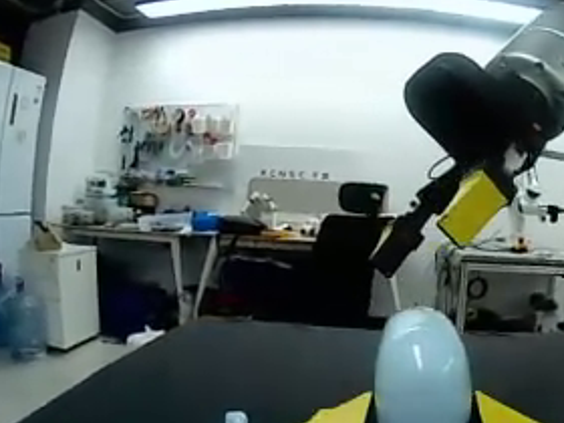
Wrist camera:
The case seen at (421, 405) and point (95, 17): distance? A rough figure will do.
Roughly 14 ft.
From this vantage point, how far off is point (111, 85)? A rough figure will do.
The camera is 12 ft from point (111, 85).
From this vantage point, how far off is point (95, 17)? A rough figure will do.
11 ft from the camera.
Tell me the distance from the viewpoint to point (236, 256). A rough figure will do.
9 ft from the camera.
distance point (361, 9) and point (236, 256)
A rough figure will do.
It's about 7 ft.
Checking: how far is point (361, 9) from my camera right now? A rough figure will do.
It's 10 ft away.
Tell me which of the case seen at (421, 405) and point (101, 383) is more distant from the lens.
Point (101, 383), it's more distant.
